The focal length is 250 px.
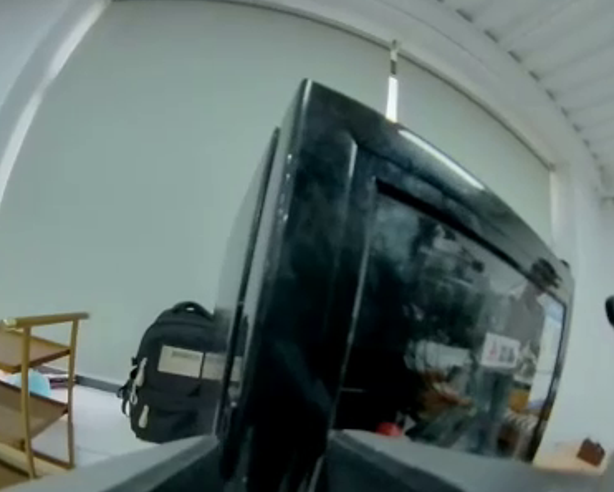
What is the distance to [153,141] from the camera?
105.6 cm

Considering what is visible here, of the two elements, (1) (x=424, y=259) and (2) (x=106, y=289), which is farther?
(2) (x=106, y=289)

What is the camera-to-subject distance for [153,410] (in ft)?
1.932

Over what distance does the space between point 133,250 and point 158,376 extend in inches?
22.45

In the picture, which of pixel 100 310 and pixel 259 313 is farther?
pixel 100 310

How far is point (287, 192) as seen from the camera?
0.300ft

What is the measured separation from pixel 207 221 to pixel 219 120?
0.532m

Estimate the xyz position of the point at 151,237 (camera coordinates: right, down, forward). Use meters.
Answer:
(-0.661, -0.064, 0.967)

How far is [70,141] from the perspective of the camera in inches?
35.84

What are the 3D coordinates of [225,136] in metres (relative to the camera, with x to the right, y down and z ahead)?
(-0.372, -0.544, 1.178)

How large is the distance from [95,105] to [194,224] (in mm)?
871

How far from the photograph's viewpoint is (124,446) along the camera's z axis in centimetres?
56.3

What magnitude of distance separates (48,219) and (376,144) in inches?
54.22

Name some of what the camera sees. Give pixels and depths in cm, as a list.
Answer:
- fridge door [307, 307]: 8.8 cm

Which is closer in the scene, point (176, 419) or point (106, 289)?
point (176, 419)

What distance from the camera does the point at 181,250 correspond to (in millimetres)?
998

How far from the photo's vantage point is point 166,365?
66.5 cm

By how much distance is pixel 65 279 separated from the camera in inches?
31.24
